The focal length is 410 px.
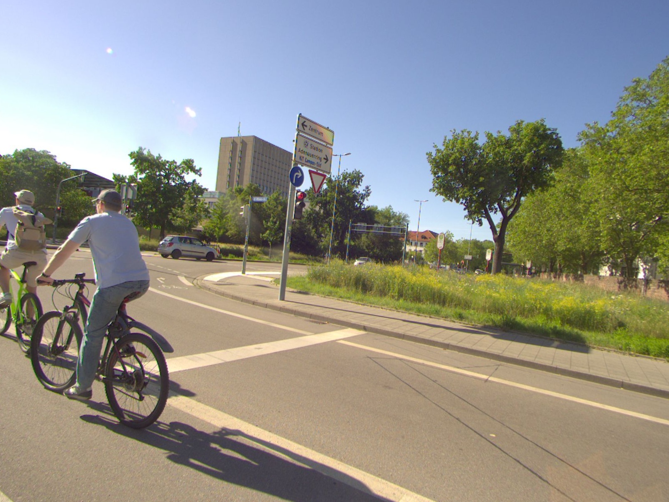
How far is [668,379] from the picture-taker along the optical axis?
7.61 meters

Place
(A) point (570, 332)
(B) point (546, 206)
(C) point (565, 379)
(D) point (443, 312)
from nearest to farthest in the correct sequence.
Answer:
(C) point (565, 379)
(A) point (570, 332)
(D) point (443, 312)
(B) point (546, 206)

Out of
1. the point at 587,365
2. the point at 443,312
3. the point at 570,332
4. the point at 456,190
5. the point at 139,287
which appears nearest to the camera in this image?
the point at 139,287

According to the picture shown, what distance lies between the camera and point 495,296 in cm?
1303

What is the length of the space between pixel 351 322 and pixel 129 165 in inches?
1976

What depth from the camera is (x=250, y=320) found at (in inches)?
360

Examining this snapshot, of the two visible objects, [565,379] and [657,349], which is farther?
[657,349]

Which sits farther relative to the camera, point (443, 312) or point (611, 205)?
point (611, 205)

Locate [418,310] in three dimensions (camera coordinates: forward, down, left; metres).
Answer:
(12.36, 1.71, -2.51)

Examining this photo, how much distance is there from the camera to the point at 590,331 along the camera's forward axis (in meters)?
11.3

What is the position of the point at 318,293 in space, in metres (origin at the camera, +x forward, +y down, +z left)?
(14.15, 1.41, 0.57)

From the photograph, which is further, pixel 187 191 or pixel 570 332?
pixel 187 191

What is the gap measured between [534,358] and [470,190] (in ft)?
59.5

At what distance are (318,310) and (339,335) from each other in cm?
260

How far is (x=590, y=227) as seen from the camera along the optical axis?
3824 centimetres

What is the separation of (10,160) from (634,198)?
180 ft

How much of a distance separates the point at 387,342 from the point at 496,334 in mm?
3586

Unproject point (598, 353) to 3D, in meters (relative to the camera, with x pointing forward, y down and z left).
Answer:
(9.31, 2.22, -5.94)

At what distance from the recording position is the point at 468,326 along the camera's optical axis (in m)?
11.1

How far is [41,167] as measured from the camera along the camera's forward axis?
129 feet

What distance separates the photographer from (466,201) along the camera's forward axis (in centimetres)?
2801

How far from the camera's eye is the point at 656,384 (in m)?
7.20

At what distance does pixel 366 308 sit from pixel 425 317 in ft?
5.76
